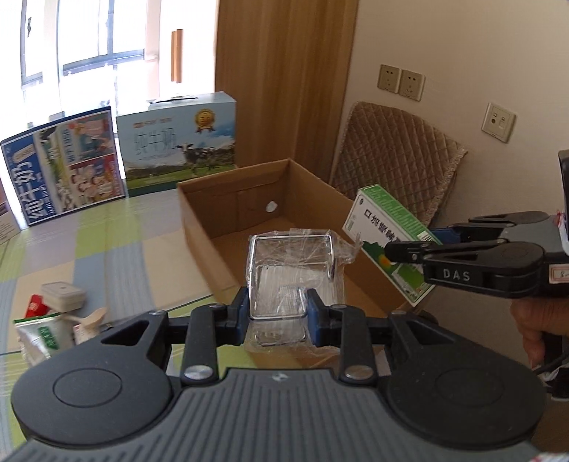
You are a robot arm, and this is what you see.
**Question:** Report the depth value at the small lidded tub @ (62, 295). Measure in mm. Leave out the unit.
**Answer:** 286

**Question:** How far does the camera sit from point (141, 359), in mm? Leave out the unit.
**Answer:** 60

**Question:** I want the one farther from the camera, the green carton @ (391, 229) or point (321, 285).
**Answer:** green carton @ (391, 229)

